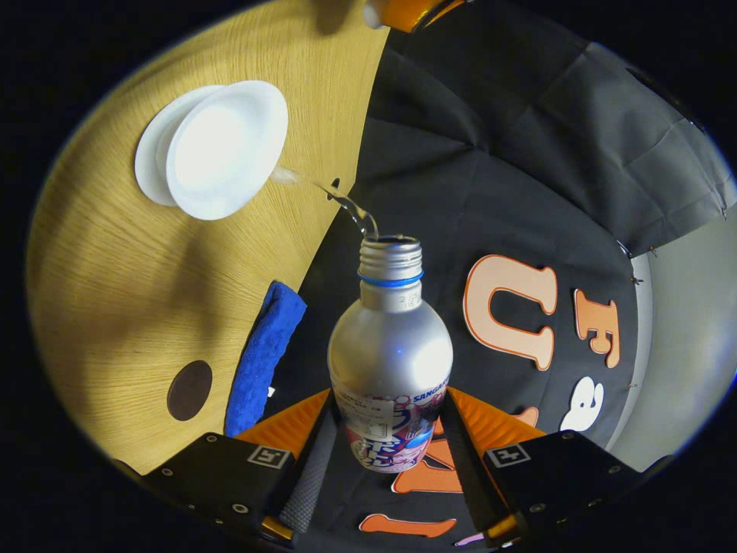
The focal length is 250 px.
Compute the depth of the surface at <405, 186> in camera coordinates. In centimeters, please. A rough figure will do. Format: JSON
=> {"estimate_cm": 65}
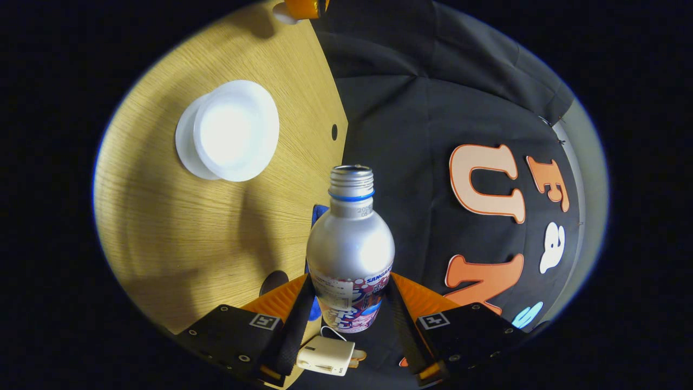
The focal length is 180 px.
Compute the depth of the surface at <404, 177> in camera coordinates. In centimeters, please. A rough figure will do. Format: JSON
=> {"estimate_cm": 52}
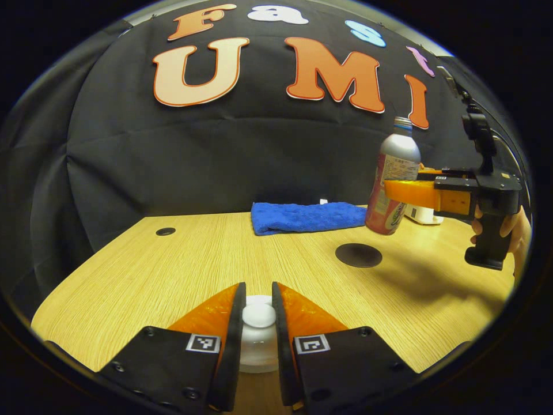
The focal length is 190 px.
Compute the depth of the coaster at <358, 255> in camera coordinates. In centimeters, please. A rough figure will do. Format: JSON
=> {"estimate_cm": 32}
